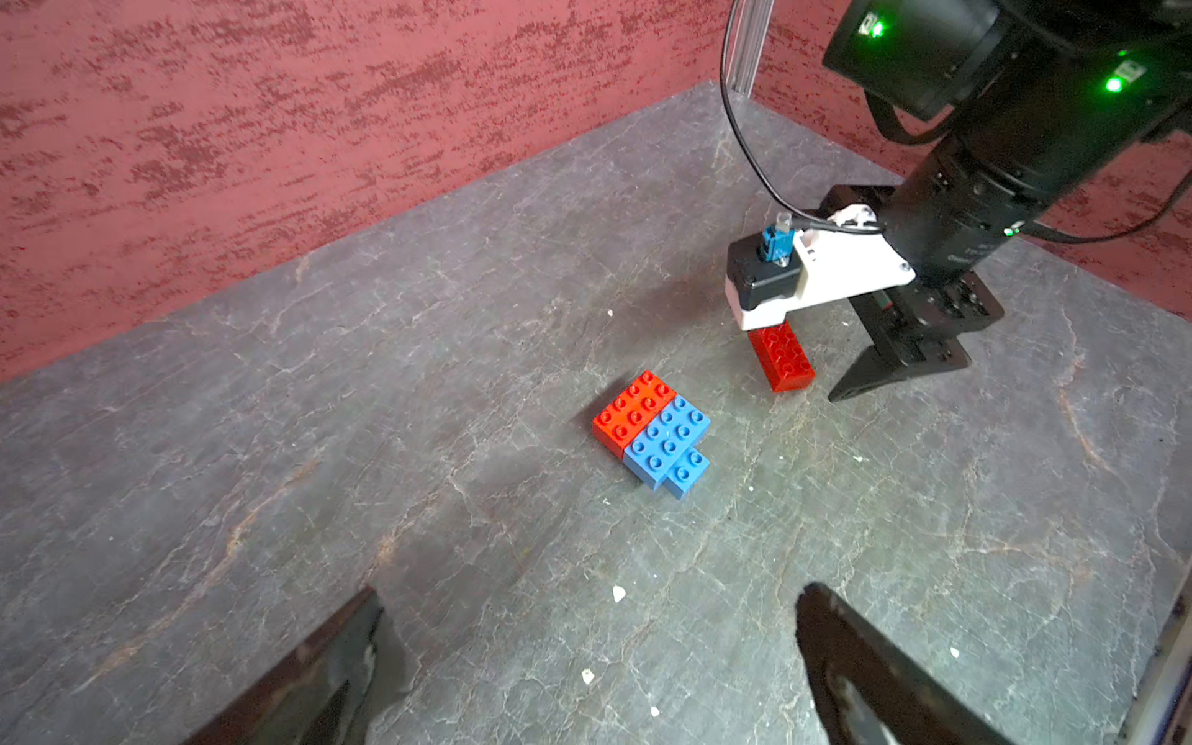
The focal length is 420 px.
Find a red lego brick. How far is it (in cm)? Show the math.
Position in the image: (623, 420)
Opposite edges: (603, 443), (660, 379)
Span in pixels = sqrt((660 - 603)**2 + (443 - 379)**2) = 86 px
Real span ~ 6.7 cm
Distance from the camera = focal length * real span / span in pixels = 420 * 6.7 / 86 = 32.7 cm
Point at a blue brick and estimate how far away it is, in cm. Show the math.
Position in the image: (689, 469)
Opposite edges: (671, 491), (700, 454)
Span in pixels = sqrt((700 - 671)**2 + (491 - 454)**2) = 47 px
Real span ~ 3.5 cm
Distance from the camera = focal length * real span / span in pixels = 420 * 3.5 / 47 = 31.3 cm
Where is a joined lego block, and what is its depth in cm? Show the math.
Position in the image: (677, 430)
Opposite edges: (636, 474), (694, 407)
Span in pixels = sqrt((694 - 636)**2 + (474 - 407)**2) = 89 px
Real span ~ 6.6 cm
Distance from the camera = focal length * real span / span in pixels = 420 * 6.6 / 89 = 31.1 cm
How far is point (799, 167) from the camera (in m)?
0.562
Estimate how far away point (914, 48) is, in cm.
18.5
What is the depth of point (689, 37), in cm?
61.9
